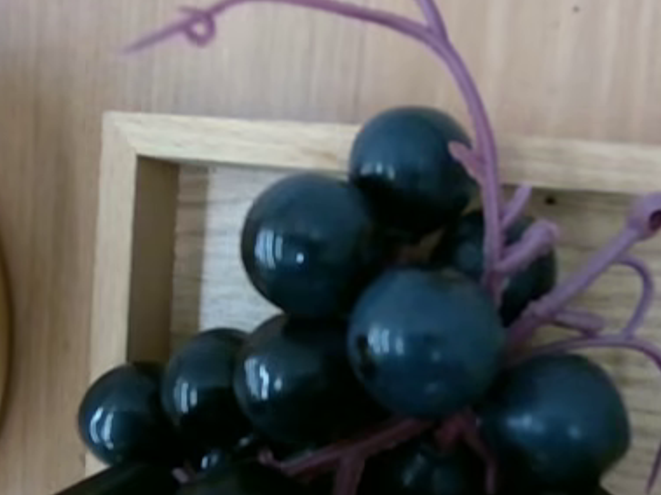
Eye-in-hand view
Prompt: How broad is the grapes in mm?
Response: In reality, one of the grapes is 20 millimeters wide.

